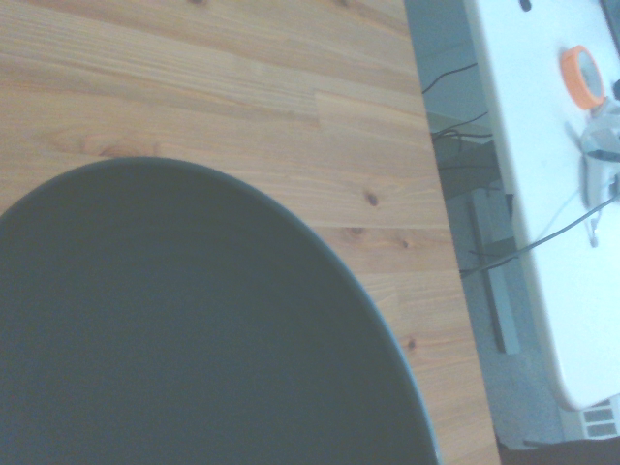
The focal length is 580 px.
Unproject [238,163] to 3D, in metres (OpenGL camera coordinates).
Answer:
(-0.056, 0.063, -0.480)

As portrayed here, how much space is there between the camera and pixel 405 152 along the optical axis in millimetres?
632

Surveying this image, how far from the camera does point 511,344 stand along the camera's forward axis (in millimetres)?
1944

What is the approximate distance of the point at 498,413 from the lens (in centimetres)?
183.4

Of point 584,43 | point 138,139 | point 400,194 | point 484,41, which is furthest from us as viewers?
point 584,43

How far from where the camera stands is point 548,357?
71.2 cm

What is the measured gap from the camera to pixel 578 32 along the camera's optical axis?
100.6 cm

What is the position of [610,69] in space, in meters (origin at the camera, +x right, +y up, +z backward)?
(0.549, 0.309, -1.070)

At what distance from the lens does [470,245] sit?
1923 millimetres

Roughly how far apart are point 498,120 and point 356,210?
31.0cm

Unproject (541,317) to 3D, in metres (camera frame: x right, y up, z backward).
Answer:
(0.284, -0.095, -0.717)

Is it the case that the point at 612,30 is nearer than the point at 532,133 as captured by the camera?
No

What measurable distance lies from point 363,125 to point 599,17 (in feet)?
2.493

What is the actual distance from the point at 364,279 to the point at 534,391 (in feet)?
5.468

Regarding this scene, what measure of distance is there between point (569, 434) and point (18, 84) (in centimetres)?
211.3

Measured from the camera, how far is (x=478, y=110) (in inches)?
64.41

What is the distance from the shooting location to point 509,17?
84.0 centimetres

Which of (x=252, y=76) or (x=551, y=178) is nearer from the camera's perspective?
(x=252, y=76)

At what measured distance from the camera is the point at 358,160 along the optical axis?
579 millimetres

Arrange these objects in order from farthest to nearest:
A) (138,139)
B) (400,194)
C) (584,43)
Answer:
(584,43) > (400,194) > (138,139)

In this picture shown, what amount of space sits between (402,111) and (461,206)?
1362 mm

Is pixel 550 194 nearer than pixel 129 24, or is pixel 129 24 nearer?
pixel 129 24

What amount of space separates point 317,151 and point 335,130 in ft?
0.127
